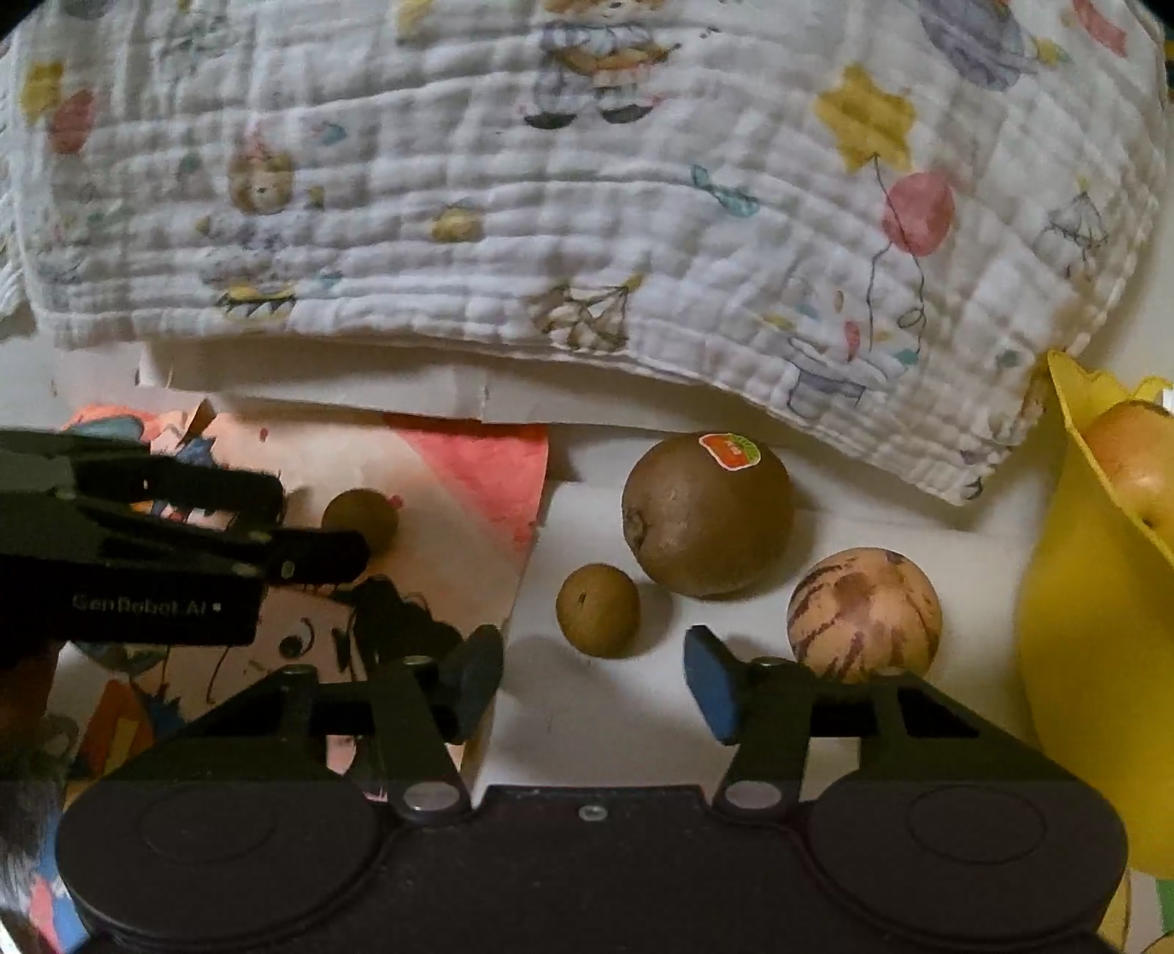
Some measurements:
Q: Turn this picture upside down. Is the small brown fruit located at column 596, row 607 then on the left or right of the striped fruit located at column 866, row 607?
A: Right.
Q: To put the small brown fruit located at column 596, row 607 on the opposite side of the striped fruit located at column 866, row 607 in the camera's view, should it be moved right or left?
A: Right.
